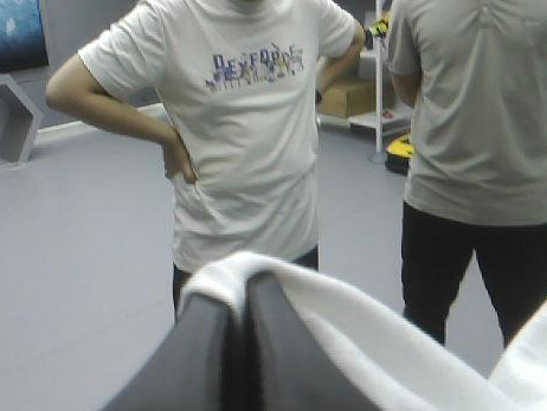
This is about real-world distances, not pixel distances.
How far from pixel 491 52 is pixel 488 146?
202mm

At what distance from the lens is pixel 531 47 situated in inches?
46.76

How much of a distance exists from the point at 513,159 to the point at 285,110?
0.533m

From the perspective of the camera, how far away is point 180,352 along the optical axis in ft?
0.283

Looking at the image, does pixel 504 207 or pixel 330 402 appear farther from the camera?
pixel 504 207

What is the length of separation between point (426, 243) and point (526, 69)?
481 mm

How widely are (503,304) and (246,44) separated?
91.4 centimetres

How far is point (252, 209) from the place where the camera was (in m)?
1.075

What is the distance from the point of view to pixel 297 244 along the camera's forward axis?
1.171 m

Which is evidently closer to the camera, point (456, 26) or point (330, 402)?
point (330, 402)

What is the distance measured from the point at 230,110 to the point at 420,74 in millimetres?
555

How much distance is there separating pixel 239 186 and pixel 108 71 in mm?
306

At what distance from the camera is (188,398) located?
0.075 m

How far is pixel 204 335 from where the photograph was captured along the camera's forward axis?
91 mm

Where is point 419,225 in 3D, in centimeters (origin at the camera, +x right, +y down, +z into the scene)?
(36.1, 4.8, 149.1)

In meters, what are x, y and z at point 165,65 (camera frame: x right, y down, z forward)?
(-0.190, -0.246, 1.006)

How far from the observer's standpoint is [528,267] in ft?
4.586

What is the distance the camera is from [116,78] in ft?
3.226

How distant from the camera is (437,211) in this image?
1.429m

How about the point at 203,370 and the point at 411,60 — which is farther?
the point at 411,60

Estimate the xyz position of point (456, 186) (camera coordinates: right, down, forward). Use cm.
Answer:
(41.5, -4.5, 136.9)
